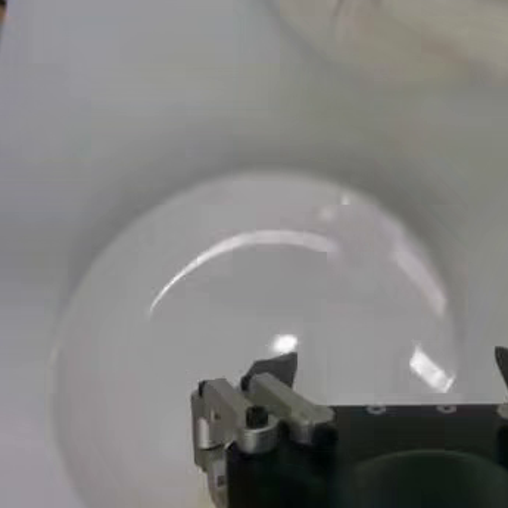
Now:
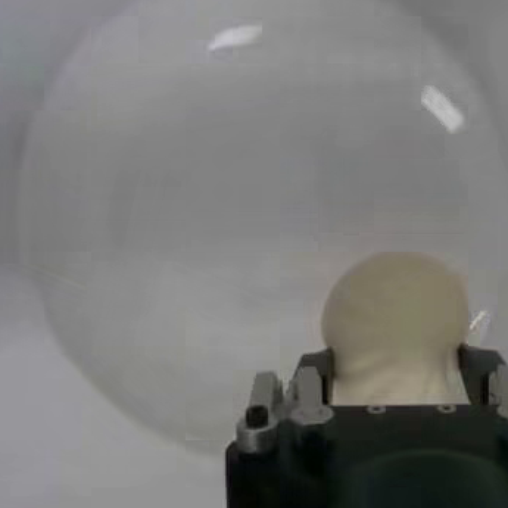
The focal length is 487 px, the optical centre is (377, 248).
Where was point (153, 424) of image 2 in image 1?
out of view
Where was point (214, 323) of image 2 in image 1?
[187, 443]
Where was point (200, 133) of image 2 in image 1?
[218, 286]
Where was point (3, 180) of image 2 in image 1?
[50, 297]
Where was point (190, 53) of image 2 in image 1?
[227, 227]
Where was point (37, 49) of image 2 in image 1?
[108, 200]
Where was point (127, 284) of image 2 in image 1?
[124, 399]
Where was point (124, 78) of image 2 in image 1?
[170, 239]
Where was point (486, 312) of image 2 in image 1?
hidden
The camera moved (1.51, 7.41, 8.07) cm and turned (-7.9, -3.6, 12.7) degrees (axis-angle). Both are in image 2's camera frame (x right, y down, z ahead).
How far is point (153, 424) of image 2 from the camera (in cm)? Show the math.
Match in image 1: out of view, so can't triangulate
Depth by eye ≈ 31.0 cm
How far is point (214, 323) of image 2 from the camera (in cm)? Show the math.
Match in image 1: (187, 443)
Lens distortion: small
Corrected for the turn = (187, 443) rotated by (7.9, 3.6, -12.7) degrees = (266, 397)
Shift in y = 397 - 323 = 74 px
Pixels from centre = 397 - 248 = 149 px
Depth = (focal length · move down - pixels from centre · move ahead) / shift = (487 · 7.41 - 149 · 8.07) / 74 = (3608.67 - 1202.43) / 74 = 2406.24 / 74 = 32.5 cm
